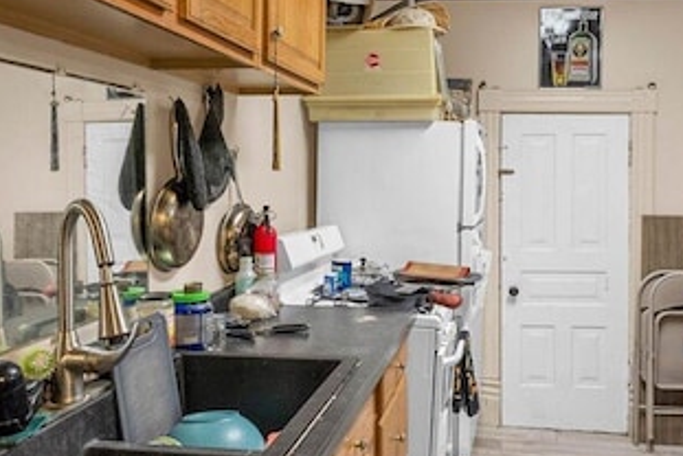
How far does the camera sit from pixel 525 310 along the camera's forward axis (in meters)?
3.94

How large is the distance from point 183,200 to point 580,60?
8.71 feet

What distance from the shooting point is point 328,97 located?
3210 millimetres

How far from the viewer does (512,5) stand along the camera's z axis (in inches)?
154

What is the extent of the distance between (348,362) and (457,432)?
1640 mm

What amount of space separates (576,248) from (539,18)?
1.31m

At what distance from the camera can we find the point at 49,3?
1.26 meters

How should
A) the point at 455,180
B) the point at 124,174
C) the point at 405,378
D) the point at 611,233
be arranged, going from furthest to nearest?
the point at 611,233 → the point at 455,180 → the point at 405,378 → the point at 124,174

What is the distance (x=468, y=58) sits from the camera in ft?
13.0

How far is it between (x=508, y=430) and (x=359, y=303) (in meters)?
1.80

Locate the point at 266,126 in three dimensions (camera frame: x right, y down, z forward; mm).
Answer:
(-292, -412, 2860)

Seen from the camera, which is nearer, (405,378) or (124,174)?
(124,174)

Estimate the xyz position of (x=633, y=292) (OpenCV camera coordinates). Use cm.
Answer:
(162, 36, 382)

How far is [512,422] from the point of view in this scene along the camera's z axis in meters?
3.95

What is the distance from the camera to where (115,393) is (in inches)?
56.2

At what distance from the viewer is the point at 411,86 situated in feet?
10.2

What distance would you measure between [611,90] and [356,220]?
1.66 metres

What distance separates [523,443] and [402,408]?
175cm

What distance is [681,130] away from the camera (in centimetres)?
376

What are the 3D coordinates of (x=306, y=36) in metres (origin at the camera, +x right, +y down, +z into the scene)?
(-0.10, -0.58, 2.14)

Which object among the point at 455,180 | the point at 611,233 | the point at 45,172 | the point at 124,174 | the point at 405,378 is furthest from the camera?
the point at 611,233

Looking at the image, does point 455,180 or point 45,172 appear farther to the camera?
point 455,180

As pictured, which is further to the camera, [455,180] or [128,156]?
[455,180]
